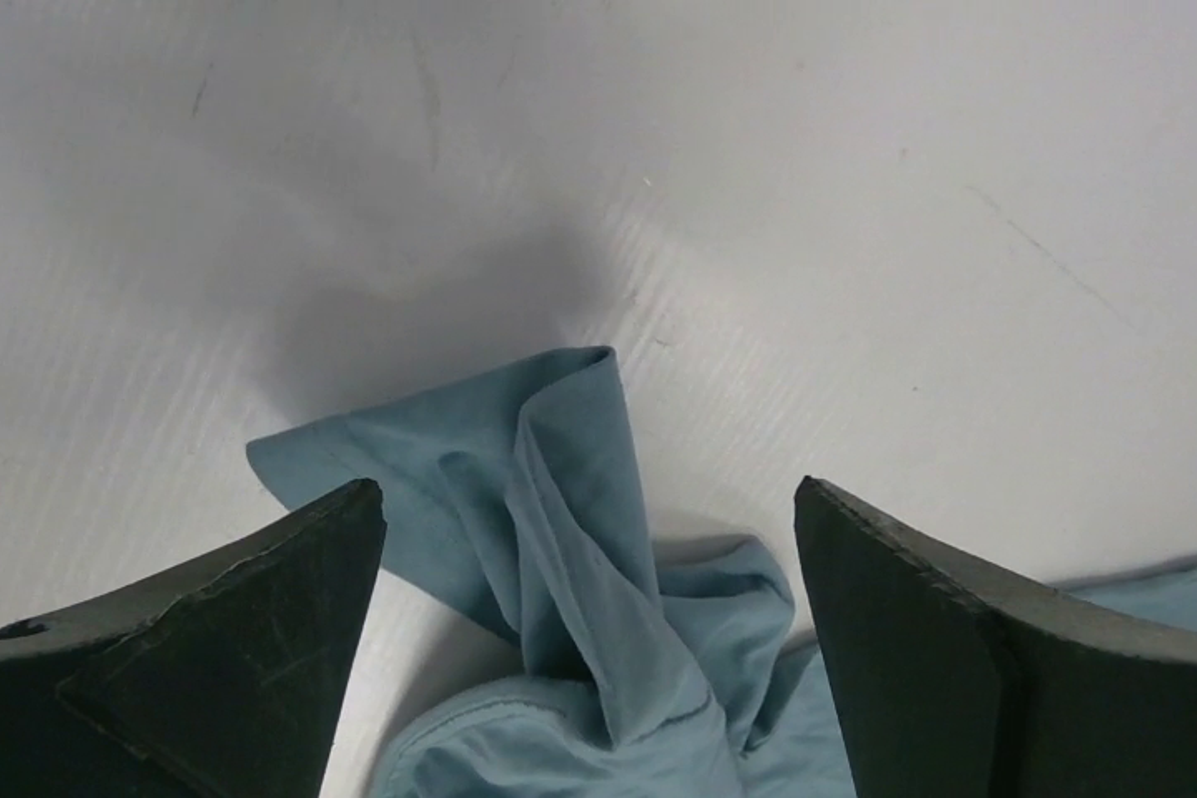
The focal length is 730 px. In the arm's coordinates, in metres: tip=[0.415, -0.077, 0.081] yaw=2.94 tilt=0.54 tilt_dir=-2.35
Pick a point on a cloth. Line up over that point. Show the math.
Cloth: at (474, 481)
Spot straight below the gripper: (544, 412)
Offset right in the picture ~ -0.017 m
Offset up in the picture ~ -0.025 m
Picture right, in the arm's axes = (cos(yaw), sin(yaw)) = (cos(2.94), sin(2.94)) = (-0.980, 0.200)
Picture up, in the arm's axes = (-sin(yaw), cos(yaw)) = (-0.200, -0.980)
Move = offset right * picture right + offset up * picture up = -0.017 * (-0.980, 0.200) + (-0.025) * (-0.200, -0.980) = (0.022, 0.021) m
New position = tip + move = (0.415, -0.077) + (0.022, 0.021) = (0.437, -0.056) m
Distance to move = sqrt(0.022**2 + 0.021**2) = 0.030 m
Lined up to begin with (within 0.02 m)? 0.030 >= 0.02, so no
